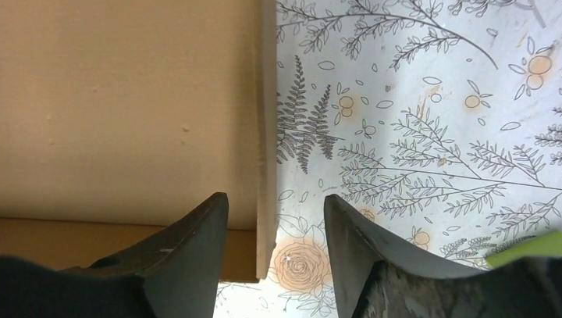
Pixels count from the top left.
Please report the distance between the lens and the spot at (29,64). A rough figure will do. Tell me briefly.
Around 237 millimetres.
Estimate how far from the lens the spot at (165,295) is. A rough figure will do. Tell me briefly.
Around 68 millimetres.
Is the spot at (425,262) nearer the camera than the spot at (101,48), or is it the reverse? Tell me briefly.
The spot at (425,262), by the look of it.
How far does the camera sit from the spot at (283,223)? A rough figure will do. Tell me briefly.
Roughly 245 millimetres from the viewpoint.
